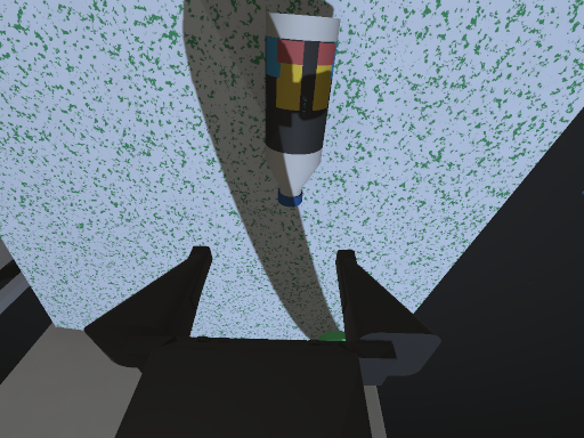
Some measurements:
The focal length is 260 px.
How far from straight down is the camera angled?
~37 deg

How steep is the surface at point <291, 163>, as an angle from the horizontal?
~2 deg

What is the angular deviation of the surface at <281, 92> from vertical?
~62 deg

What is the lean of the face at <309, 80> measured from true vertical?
~72 deg

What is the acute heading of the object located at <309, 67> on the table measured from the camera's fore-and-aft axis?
~1 deg

